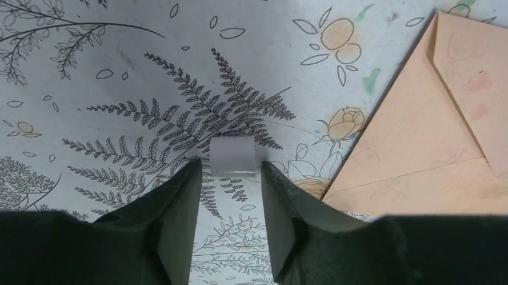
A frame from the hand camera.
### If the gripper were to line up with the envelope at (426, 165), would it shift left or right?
Right, judging by the image.

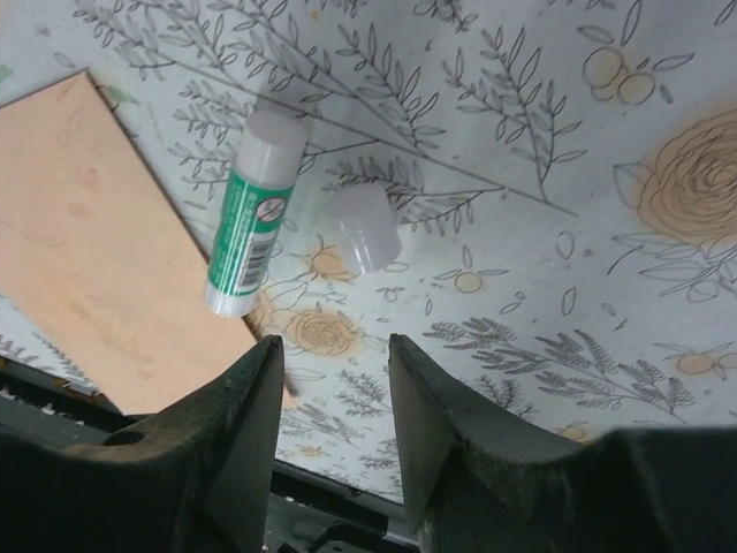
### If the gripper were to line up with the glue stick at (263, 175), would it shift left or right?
Left, judging by the image.

